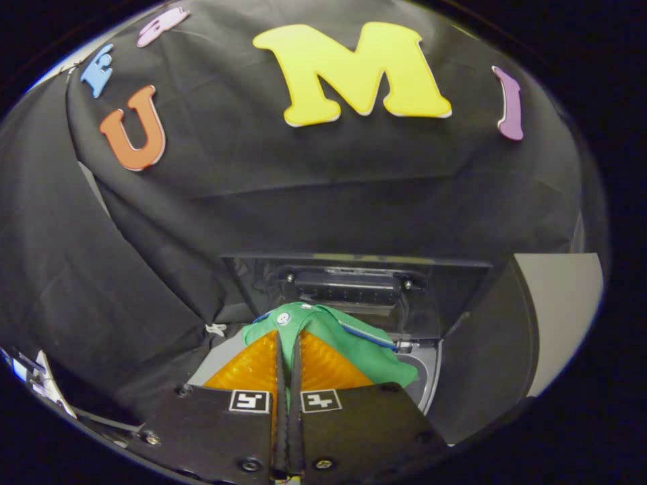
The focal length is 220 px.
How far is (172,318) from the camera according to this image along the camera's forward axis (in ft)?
2.656

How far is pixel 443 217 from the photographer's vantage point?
0.527 m

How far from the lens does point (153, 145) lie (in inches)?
15.67

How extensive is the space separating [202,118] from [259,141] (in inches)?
6.45

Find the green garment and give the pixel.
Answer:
(354, 353)

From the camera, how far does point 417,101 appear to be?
316 millimetres

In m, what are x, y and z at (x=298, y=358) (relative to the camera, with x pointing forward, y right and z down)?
(0.101, -0.011, 0.072)

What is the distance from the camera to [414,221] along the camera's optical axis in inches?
21.50

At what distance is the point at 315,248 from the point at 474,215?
49.9 centimetres

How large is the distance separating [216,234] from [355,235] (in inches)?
17.04

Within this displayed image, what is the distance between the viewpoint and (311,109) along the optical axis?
0.357 metres

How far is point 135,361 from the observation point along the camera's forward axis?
2.009 ft

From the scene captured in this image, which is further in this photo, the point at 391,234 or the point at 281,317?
the point at 391,234

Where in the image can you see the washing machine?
(426,380)

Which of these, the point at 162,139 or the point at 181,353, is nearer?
the point at 162,139

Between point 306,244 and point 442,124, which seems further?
point 306,244

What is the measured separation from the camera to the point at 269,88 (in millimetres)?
323

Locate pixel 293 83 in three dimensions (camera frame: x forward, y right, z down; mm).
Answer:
(312, -41, -361)

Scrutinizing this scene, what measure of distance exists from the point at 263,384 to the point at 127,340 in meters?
1.116
